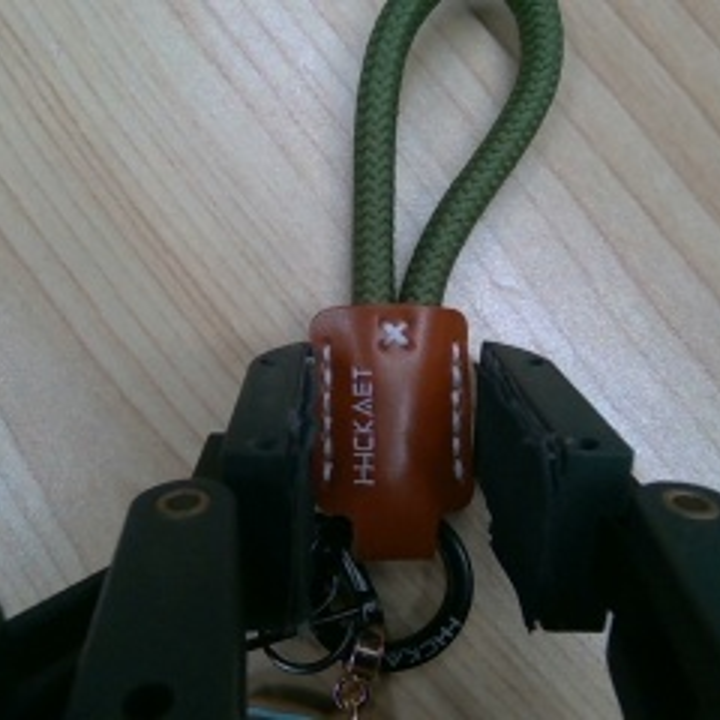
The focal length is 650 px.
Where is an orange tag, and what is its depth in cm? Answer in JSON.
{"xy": [391, 466], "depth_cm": 8.5}
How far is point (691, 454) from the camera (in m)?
0.110
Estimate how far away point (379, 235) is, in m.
0.097
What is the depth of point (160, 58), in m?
0.118
